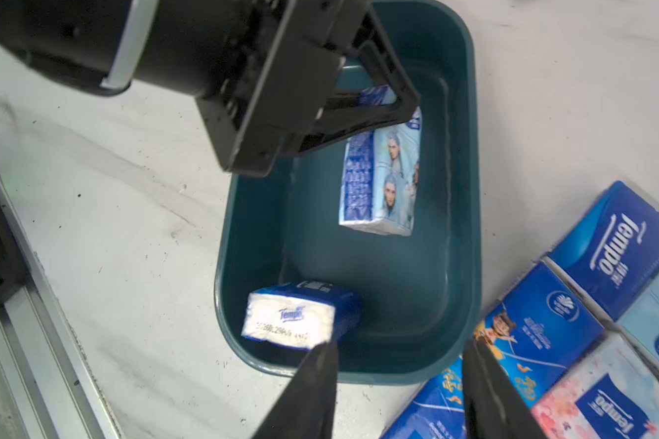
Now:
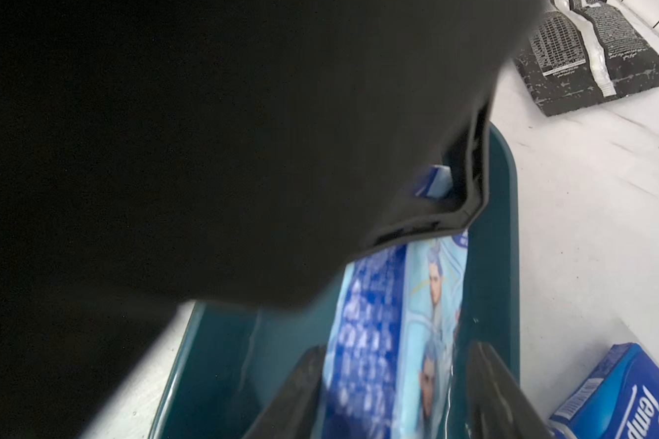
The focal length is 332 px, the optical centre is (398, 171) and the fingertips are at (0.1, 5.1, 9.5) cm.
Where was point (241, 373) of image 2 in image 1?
[282, 250]
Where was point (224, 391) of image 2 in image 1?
[270, 264]
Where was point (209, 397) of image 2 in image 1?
[258, 267]
